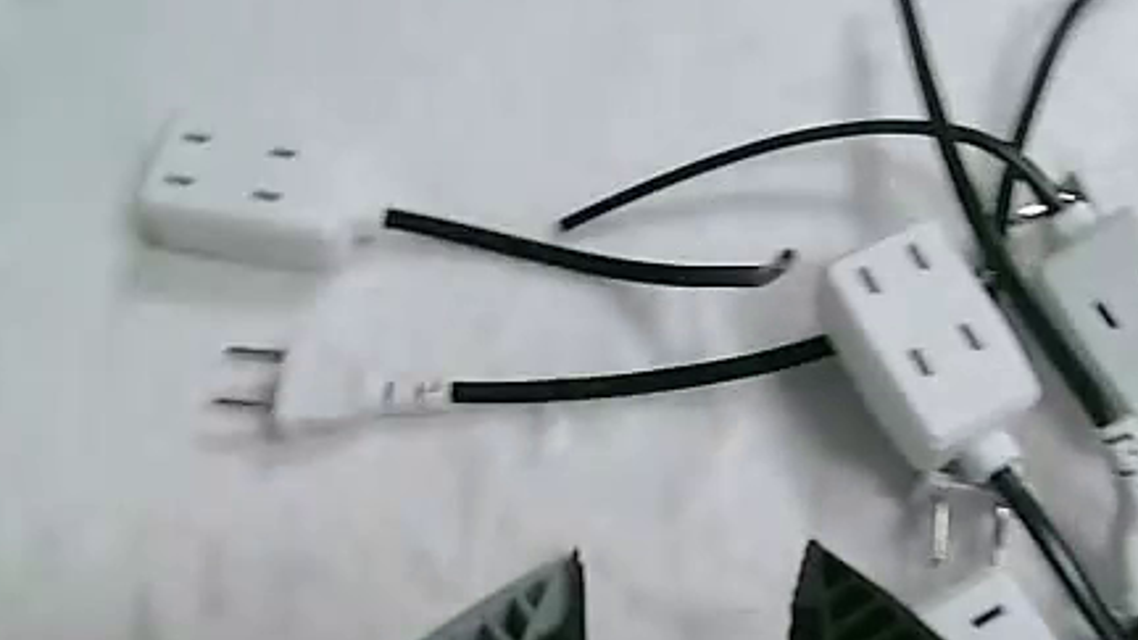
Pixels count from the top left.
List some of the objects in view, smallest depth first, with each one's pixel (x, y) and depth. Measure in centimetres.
white electrical plug: [933, 359], 24.8 cm
white electrical plug: [314, 385], 27.5 cm
black cable: [1010, 156], 27.5 cm
black cable: [694, 375], 27.7 cm
white electrical plug: [230, 190], 28.3 cm
black cable: [399, 219], 29.3 cm

